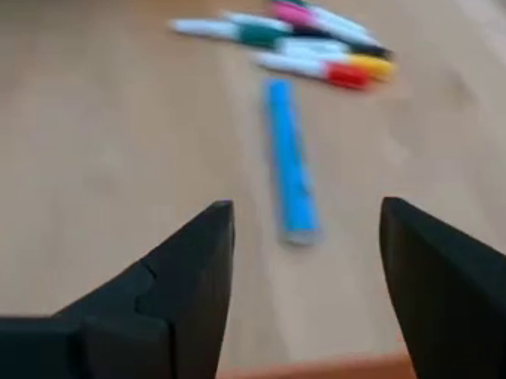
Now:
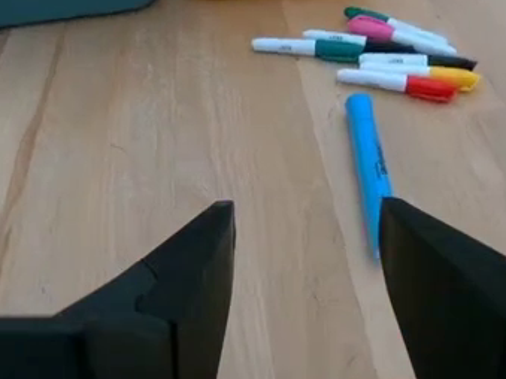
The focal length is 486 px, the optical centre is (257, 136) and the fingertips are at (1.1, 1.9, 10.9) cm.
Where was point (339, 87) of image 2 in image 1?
[259, 72]
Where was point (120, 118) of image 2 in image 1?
[29, 101]
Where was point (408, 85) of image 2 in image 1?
[326, 72]
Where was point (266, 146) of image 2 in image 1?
[184, 131]
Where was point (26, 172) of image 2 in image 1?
out of view
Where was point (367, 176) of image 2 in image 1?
[286, 162]
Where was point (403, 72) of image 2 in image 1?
[323, 59]
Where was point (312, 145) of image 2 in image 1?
[231, 130]
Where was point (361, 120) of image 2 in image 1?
[281, 106]
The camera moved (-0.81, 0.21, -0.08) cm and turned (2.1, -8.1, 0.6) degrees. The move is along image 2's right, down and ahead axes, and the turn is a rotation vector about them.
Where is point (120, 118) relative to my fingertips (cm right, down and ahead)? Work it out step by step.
Same point in image 1: (29, 101)
Lens distortion: small, but the shift is too small to rely on once the turn is undone
Estimated depth: about 33.8 cm
Right of the camera = (x - centre x) * depth / focal length = (120 - 257) * 33.8 / 486 = -9.5 cm
Down from the camera = (y - centre y) * depth / focal length = (118 - 136) * 33.8 / 486 = -1.3 cm
Offset = (right, down, depth) - fingertips = (-9.5, -1.3, 33.8) - (1.1, 1.9, 10.9) = (-10.6, -3.2, 22.9) cm
If I closed now, would that point be between the fingertips? no
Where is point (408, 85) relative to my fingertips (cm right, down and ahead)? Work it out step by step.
Same point in image 1: (326, 72)
Lens distortion: small
With the camera's turn undone = (326, 72) rotated by (-2.1, 8.1, -0.6) degrees = (397, 87)
Disparity in x = 397 - 408 = -11 px
Pixels from centre = 397 - 257 = 140 px
Depth = (focal length * move right - pixels from centre * move ahead) / disparity = (486 * (-0.81) - 140 * (-0.08)) / (-11) = (-393.66 - (-11.2)) / (-11) = -382.46 / (-11) = 34.8 cm
Right of the camera = (x - centre x) * depth / focal length = (408 - 257) * 34.8 / 486 = 10.8 cm
Down from the camera = (y - centre y) * depth / focal length = (85 - 136) * 34.8 / 486 = -3.7 cm
Offset = (right, down, depth) - fingertips = (10.8, -3.7, 34.8) - (1.1, 1.9, 10.9) = (9.7, -5.6, 23.9) cm
If I closed now, would that point be between the fingertips? no
